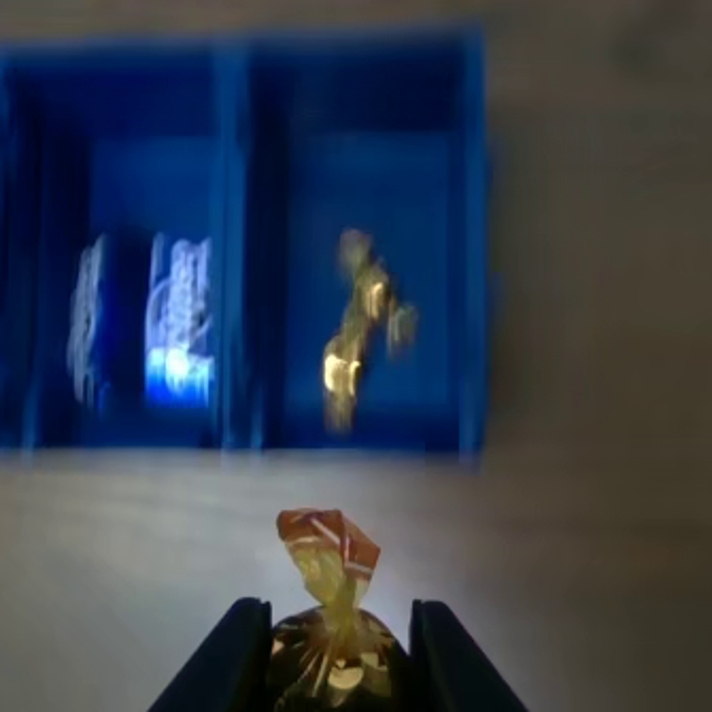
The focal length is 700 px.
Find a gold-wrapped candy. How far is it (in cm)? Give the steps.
Position in the image: (341, 659)
Edges: (273, 637), (394, 637)
Size in pixels = 394 - 273 = 121 px
Real size ≈ 1.5 cm
Distance = focal length * real size / size in pixels = 700 * 1.5 / 121 = 8.7 cm
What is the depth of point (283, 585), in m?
0.337
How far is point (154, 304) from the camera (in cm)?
31.3
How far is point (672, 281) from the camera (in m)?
0.326
